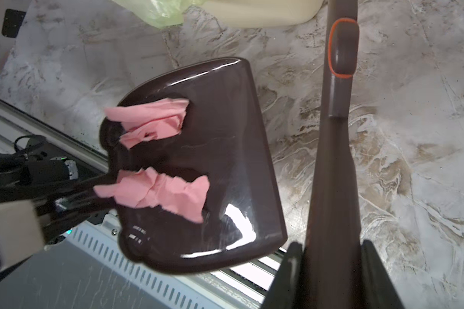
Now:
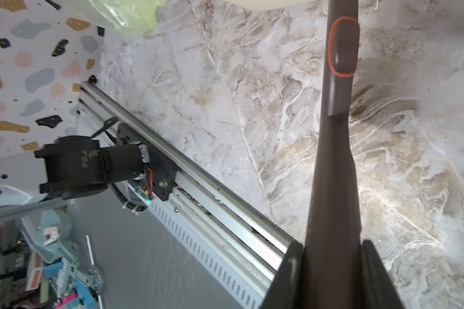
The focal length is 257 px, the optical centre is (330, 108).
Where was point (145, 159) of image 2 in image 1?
[73, 176]
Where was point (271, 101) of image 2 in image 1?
hidden
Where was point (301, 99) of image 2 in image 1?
[275, 107]
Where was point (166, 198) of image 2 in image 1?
[99, 221]
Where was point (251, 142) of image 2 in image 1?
hidden
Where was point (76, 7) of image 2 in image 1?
out of view
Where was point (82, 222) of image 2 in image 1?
out of view
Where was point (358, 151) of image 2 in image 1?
hidden
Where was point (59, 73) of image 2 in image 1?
out of view
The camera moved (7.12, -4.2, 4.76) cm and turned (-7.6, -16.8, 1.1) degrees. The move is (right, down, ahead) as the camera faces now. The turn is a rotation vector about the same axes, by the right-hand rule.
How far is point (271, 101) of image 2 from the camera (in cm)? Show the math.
In image 1: hidden, so can't triangulate
Depth by eye ≈ 36.8 cm
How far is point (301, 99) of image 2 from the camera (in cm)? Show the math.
In image 1: (275, 107)
Lens distortion: small
Without the rotation = (275, 107) rotated by (7.6, 16.8, -1.1) degrees = (351, 73)
Shift in x = 351 - 301 = 50 px
Pixels from centre = 351 - 330 = 21 px
Depth = (focal length × move right - pixels from centre × move ahead) / shift = (257 × 7.12 - 21 × 4.76) / 50 = (1829.84 - 99.96) / 50 = 1729.88 / 50 = 34.6 cm
